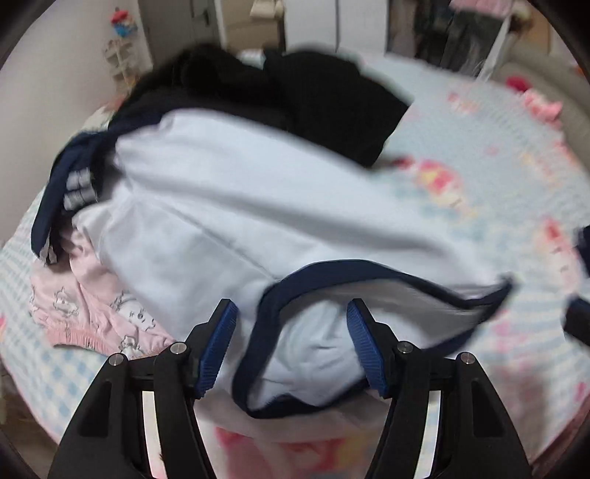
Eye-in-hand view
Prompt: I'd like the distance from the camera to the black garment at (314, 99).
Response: ~19.1 centimetres

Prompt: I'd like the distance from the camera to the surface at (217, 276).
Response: ~12.1 centimetres

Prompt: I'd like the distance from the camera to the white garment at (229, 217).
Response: ~12.8 centimetres

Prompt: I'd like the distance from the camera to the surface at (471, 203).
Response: ~23.6 centimetres

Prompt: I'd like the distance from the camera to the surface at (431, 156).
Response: ~30.0 centimetres

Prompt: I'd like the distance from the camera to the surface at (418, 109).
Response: ~42.1 centimetres

